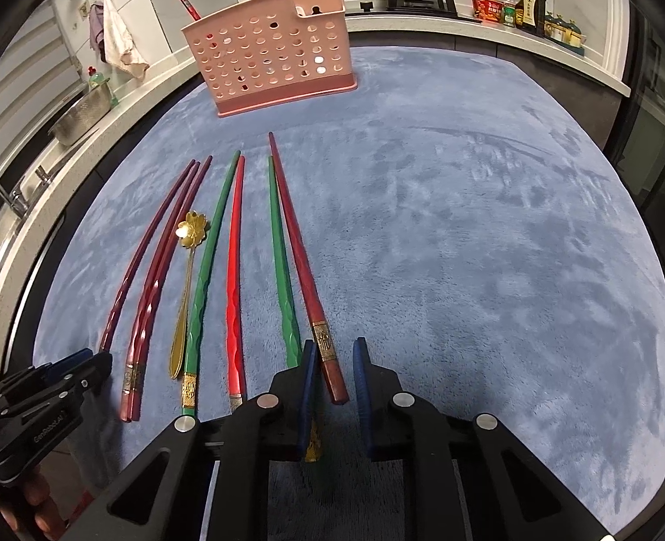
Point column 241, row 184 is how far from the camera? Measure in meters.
0.205 m
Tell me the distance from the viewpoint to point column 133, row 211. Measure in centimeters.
23.3 cm
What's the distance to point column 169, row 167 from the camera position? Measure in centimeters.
26.1 cm
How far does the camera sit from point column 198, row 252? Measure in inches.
7.0 in
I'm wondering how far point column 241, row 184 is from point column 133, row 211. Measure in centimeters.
14.6 cm
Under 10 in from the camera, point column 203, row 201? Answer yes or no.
yes
